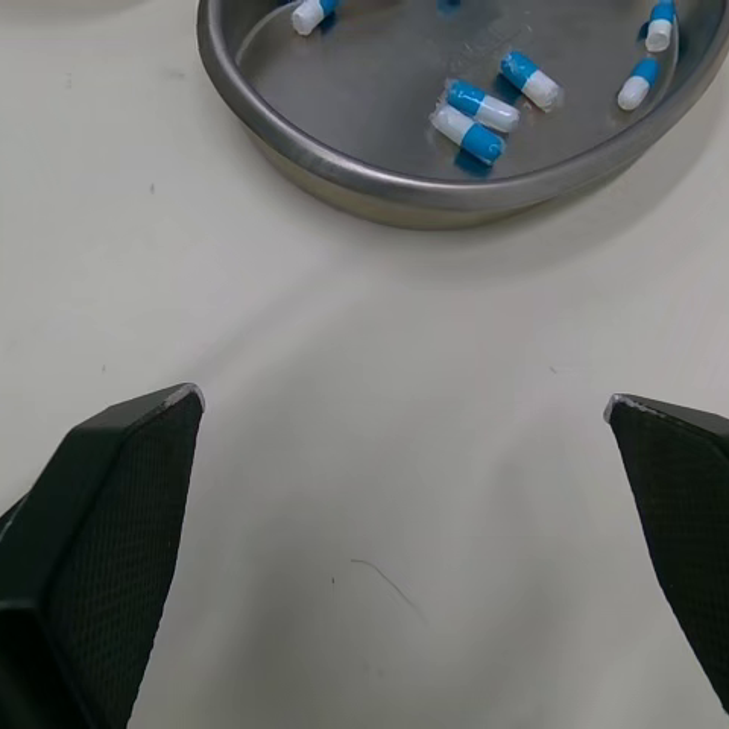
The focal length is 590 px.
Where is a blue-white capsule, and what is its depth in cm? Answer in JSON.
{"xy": [465, 97], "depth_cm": 16.9}
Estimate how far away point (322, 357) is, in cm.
14.5
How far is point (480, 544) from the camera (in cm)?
13.2
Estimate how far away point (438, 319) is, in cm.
15.2
